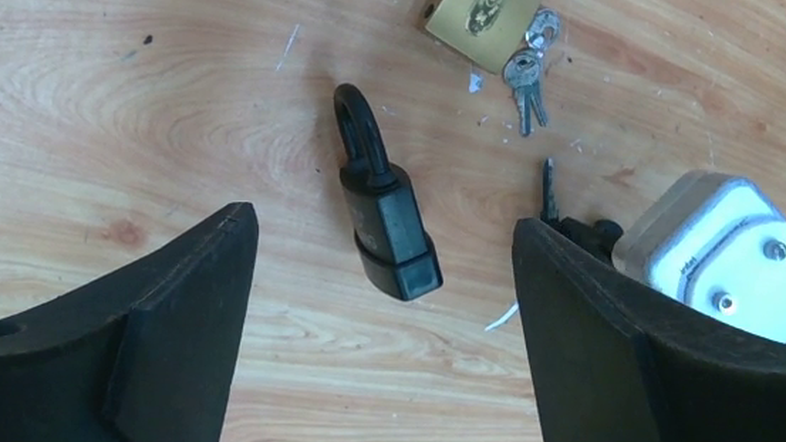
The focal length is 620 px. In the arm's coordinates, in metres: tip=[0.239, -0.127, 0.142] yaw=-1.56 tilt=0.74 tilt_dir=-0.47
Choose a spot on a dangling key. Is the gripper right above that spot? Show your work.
Dangling key: pixel (523, 70)
Spot straight below the gripper: (271, 127)
Error right in the image ≈ 0.125 m
Error up in the image ≈ 0.023 m
Image right, in the arm's axes = (cos(yaw), sin(yaw)) = (cos(-1.56), sin(-1.56)) = (0.011, -1.000)
Image up, in the arm's axes = (-sin(yaw), cos(yaw)) = (1.000, 0.011)
Move = error right × image right + error up × image up = 0.125 × (0.011, -1.000) + 0.023 × (1.000, 0.011) = (0.024, -0.125) m
Goal = tip + move = (0.239, -0.127) + (0.024, -0.125) = (0.263, -0.252) m
Distance to move = √(0.024² + (-0.125)²) = 0.127 m
Lined up (within 0.02 m)? 0.127 ≥ 0.02, so no
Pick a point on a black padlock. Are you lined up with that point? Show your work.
Black padlock: pixel (398, 255)
Spot straight below the gripper: (271, 127)
Error right in the image ≈ 0.039 m
Error up in the image ≈ -0.044 m
Image right, in the arm's axes = (cos(yaw), sin(yaw)) = (cos(-1.56), sin(-1.56)) = (0.011, -1.000)
Image up, in the arm's axes = (-sin(yaw), cos(yaw)) = (1.000, 0.011)
Move = error right × image right + error up × image up = 0.039 × (0.011, -1.000) + (-0.044) × (1.000, 0.011) = (-0.044, -0.039) m
Goal = tip + move = (0.239, -0.127) + (-0.044, -0.039) = (0.195, -0.166) m
Distance to move = √((-0.044)² + (-0.039)²) = 0.059 m
Lined up (within 0.02 m)? 0.059 ≥ 0.02, so no
